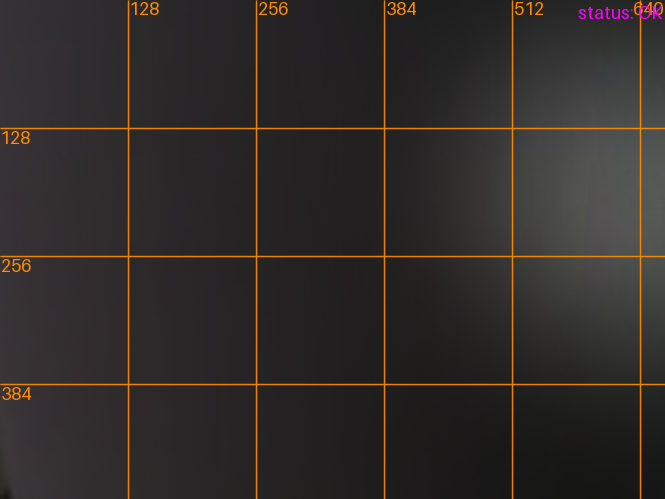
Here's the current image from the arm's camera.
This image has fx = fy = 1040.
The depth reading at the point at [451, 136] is 4.1 cm.
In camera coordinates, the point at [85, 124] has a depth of 4.4 cm.
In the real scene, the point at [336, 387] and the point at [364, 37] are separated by 1.5 cm, point to point.
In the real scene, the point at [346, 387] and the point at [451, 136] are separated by 1.2 cm, point to point.
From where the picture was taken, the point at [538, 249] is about 4.3 cm away.
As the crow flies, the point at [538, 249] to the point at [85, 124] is 2.0 cm.
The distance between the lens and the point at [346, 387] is 4.6 cm.
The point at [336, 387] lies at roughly 4.6 cm from the camera.
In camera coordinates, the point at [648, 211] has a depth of 4.2 cm.
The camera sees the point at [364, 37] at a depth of 4.0 cm.
